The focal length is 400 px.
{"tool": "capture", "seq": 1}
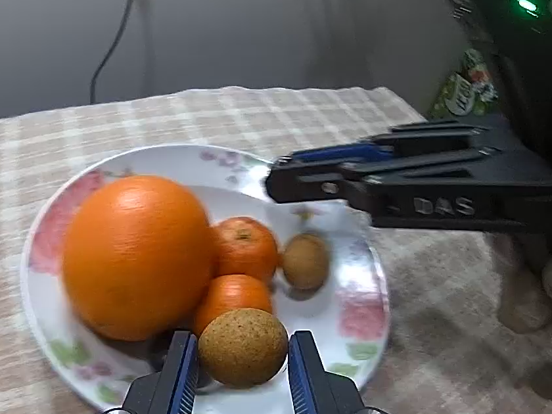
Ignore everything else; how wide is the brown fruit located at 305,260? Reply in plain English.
roughly 2.6cm
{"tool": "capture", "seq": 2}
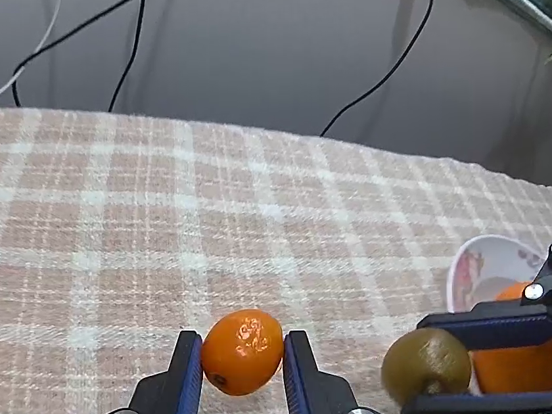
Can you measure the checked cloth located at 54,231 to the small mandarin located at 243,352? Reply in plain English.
11.4cm
